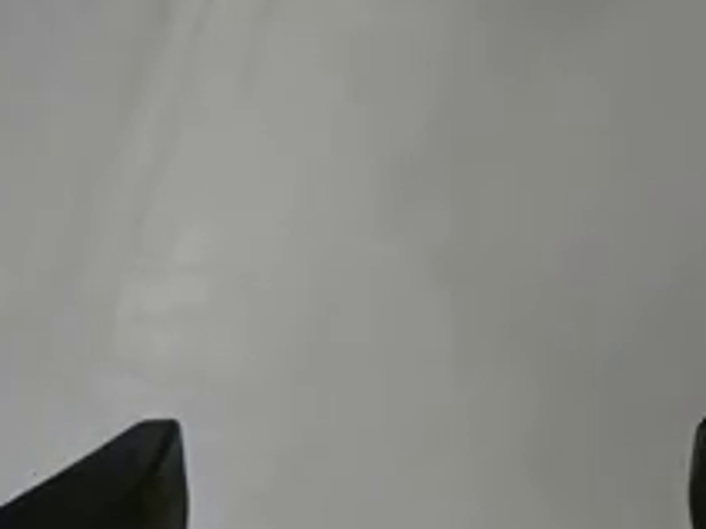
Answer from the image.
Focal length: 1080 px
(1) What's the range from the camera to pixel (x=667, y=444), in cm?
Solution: 44.0 cm
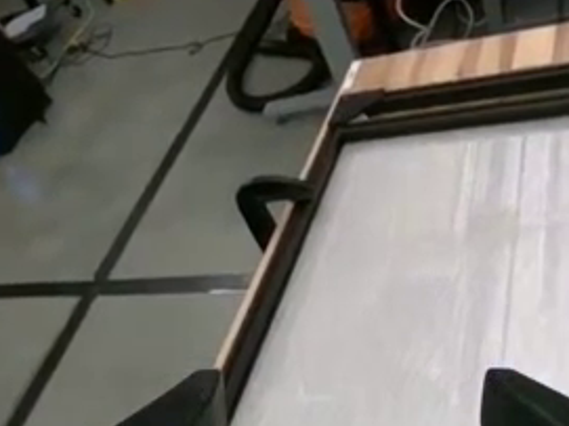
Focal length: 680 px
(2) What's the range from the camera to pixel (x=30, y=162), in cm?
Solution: 336.2 cm
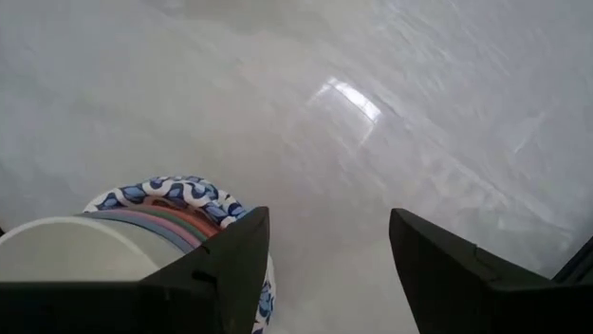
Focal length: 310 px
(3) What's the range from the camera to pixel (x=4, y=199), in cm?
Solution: 34.0 cm
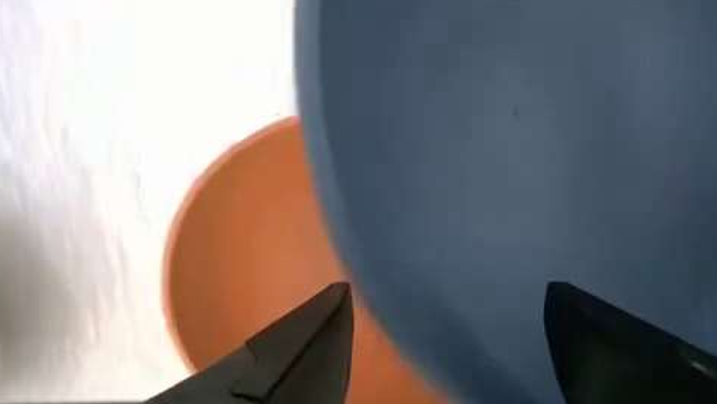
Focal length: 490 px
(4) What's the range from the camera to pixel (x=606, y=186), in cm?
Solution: 14.5 cm
